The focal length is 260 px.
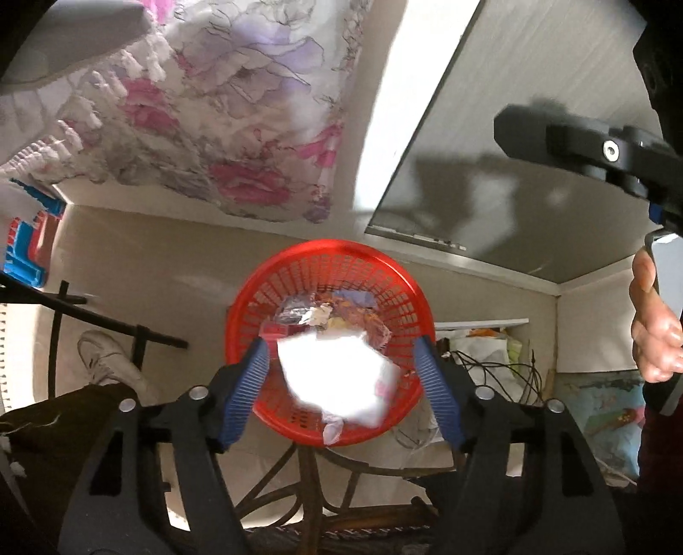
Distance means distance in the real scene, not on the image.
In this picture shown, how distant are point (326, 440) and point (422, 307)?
16.7 centimetres

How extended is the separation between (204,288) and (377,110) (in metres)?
0.607

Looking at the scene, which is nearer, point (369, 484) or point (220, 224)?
point (369, 484)

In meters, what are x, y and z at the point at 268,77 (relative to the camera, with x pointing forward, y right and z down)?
(0.145, -0.053, -0.140)

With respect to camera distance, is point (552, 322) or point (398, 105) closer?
point (398, 105)

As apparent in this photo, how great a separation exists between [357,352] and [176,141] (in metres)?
0.336

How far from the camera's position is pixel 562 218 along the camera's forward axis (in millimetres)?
421

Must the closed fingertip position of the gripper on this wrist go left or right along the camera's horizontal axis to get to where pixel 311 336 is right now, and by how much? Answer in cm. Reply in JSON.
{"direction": "left", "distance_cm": 3.0}

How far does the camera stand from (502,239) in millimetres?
572

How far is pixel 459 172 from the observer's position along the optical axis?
39.6cm

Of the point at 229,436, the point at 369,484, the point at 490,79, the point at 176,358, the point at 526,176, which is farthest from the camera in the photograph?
the point at 176,358

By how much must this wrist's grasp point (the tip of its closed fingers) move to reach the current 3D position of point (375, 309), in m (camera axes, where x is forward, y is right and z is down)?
(0.214, 0.043, 0.014)

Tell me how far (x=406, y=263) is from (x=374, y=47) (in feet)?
1.937

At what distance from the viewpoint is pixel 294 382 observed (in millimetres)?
255

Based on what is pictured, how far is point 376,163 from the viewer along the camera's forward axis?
376 millimetres

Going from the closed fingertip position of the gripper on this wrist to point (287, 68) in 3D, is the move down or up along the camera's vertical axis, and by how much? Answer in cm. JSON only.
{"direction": "up", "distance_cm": 17.5}

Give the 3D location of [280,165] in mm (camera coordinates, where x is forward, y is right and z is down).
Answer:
(246, -63, -108)

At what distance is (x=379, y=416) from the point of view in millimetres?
252

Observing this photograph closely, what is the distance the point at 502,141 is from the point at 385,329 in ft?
0.952

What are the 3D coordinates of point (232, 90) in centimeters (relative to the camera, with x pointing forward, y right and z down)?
(15.7, -8.6, -14.4)

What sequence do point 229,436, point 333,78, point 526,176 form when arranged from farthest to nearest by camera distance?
1. point 526,176
2. point 333,78
3. point 229,436

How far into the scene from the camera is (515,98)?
224 mm

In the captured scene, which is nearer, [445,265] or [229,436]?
[229,436]

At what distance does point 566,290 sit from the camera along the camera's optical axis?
728 millimetres

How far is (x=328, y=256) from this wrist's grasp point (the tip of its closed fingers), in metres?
0.167

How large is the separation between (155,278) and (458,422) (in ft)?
2.672

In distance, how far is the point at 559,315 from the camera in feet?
2.434
